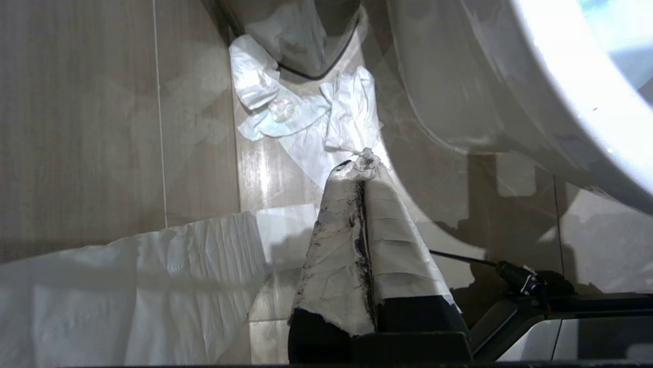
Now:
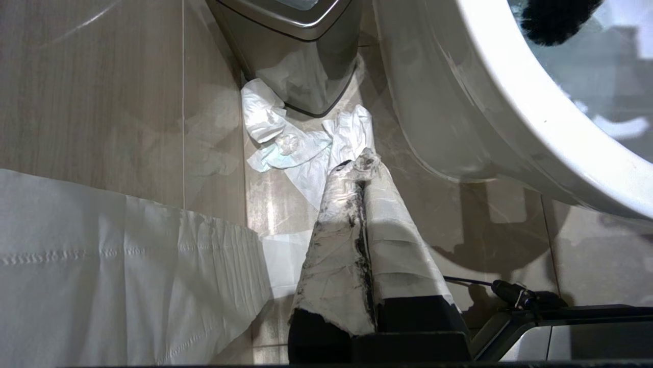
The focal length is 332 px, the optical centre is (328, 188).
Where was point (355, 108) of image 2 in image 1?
[357, 70]
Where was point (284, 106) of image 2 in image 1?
[278, 67]
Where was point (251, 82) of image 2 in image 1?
[240, 39]
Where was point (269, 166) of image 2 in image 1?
[262, 135]
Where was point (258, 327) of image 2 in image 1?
[254, 302]
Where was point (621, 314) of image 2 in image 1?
[636, 306]
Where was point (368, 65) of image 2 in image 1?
[372, 19]
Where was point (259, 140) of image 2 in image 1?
[250, 106]
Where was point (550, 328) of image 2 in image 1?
[559, 322]
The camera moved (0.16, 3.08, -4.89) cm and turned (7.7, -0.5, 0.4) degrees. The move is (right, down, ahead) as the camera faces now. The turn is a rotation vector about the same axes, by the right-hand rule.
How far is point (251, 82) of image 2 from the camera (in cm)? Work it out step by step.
Same point in image 1: (240, 39)
Lens distortion: small
Without the rotation = (240, 39) rotated by (-7.7, 0.5, -0.4) degrees = (246, 91)
Shift in y = 91 - 82 = 9 px, too small to triangulate
Depth by eye ≈ 65.6 cm
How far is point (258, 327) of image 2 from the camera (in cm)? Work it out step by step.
Same point in image 1: (254, 302)
Lens distortion: small
Without the rotation = (254, 302) rotated by (-7.7, 0.5, -0.4) degrees = (254, 355)
Shift in y = 355 - 327 = 28 px
Pixels from centre = 355 - 188 = 167 px
Depth = (focal length * move down - pixels from centre * move ahead) / shift = (332 * 3.08 - 167 * (-4.89)) / 28 = (1022.56 - (-816.63)) / 28 = 1839.19 / 28 = 65.7 cm
